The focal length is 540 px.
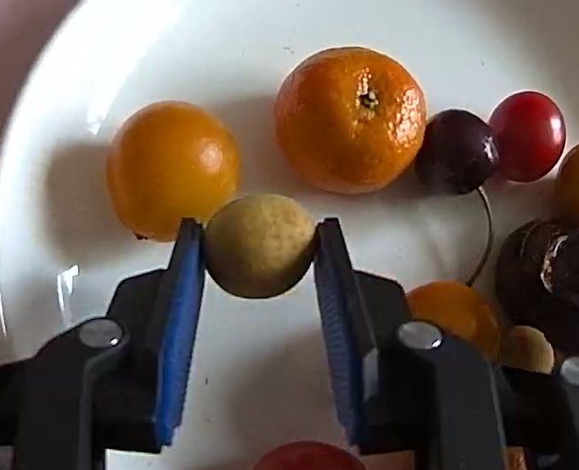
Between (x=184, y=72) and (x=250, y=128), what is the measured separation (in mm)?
28

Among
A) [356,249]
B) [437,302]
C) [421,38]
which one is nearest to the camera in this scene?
[437,302]

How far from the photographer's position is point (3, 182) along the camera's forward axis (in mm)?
125

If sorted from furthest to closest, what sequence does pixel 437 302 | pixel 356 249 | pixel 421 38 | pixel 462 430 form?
pixel 421 38, pixel 356 249, pixel 437 302, pixel 462 430

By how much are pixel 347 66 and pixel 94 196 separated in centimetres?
8.2

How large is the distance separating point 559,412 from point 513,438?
12 mm

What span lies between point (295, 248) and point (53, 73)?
0.08 meters

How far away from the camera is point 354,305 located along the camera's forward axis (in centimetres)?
9.5

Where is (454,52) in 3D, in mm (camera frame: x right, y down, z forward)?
(65, -68, 195)

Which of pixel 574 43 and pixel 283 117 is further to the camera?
pixel 574 43

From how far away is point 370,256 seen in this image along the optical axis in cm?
17.1

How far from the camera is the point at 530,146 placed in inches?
6.54

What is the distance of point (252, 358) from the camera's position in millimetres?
156

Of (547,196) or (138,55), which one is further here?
(547,196)

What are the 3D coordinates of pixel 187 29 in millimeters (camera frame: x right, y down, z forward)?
(-34, -67, 165)

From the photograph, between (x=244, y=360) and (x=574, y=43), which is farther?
(x=574, y=43)

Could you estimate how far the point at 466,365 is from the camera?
79 mm

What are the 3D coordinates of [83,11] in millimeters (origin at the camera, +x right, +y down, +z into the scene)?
(-61, -64, 140)

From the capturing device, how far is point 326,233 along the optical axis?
0.12m

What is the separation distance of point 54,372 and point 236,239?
52 millimetres

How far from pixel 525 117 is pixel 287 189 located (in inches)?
3.25

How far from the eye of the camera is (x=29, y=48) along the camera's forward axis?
0.541 ft

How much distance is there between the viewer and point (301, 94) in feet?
0.48
